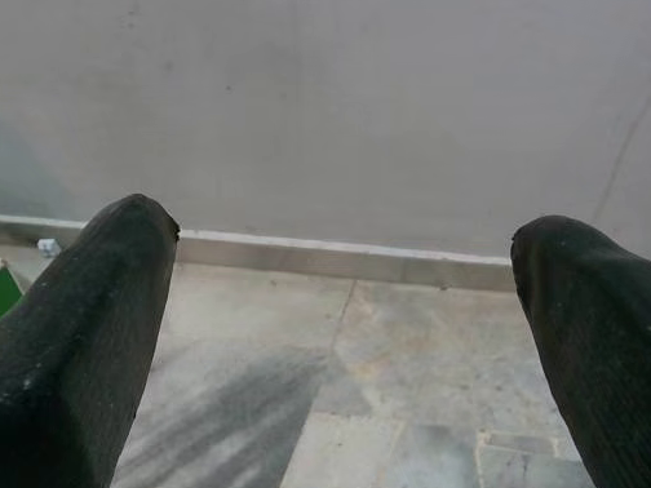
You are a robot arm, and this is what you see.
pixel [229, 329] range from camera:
99.7 cm
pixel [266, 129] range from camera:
85.5 cm
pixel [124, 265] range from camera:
7.2 cm
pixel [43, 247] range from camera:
111.2 cm
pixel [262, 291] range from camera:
105.6 cm
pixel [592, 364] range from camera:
7.7 cm
